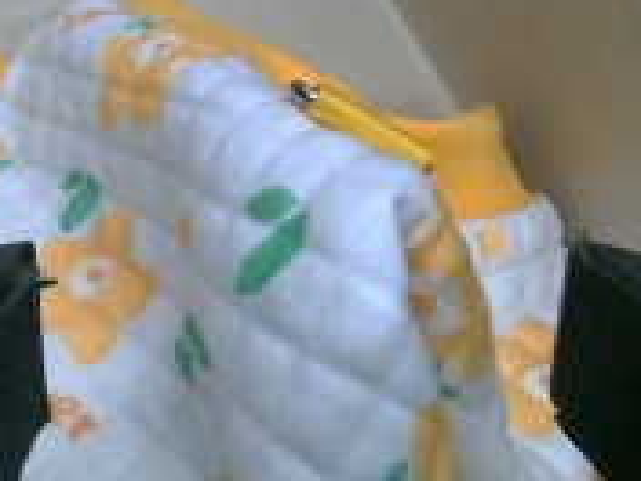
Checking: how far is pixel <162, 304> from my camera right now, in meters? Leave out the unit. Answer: 0.137
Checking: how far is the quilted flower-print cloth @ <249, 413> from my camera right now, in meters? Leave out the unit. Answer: 0.101
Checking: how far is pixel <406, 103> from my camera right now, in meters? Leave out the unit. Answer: 0.224
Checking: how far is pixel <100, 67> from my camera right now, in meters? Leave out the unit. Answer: 0.148
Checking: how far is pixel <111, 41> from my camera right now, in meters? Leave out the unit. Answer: 0.149
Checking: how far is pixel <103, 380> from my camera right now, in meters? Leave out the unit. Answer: 0.135
